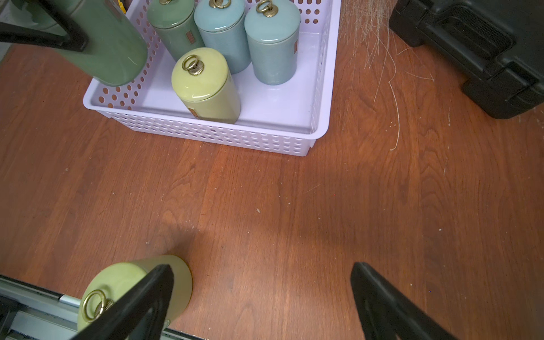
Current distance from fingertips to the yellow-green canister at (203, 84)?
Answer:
223 millimetres
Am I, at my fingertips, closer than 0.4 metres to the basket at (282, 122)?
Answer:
yes
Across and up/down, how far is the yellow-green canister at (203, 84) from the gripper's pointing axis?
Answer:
left 78 millimetres / up 67 millimetres
